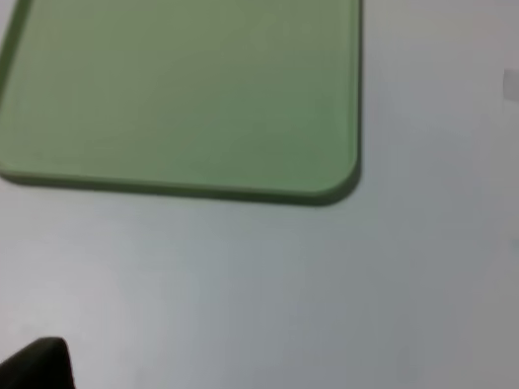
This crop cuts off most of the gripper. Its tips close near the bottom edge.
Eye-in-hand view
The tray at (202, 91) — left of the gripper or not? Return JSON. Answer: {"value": true}
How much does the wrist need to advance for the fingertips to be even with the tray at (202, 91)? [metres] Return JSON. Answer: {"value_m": 0.324}
